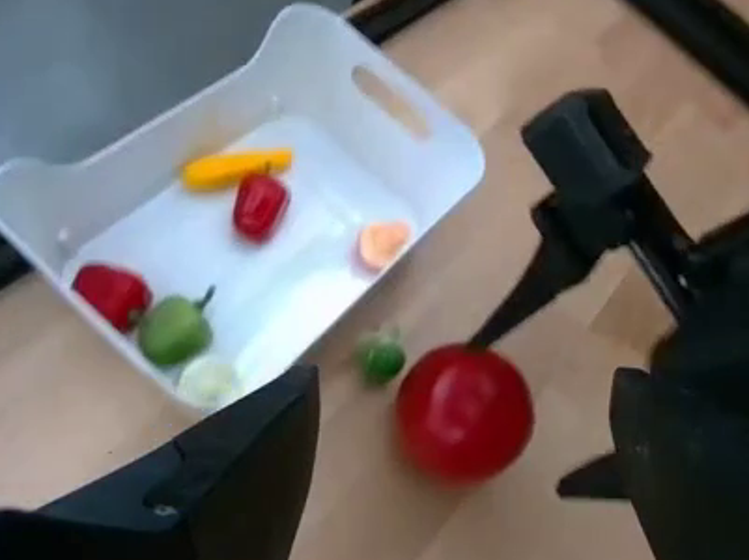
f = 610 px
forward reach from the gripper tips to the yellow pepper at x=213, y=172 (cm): 24
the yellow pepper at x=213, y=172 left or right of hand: left
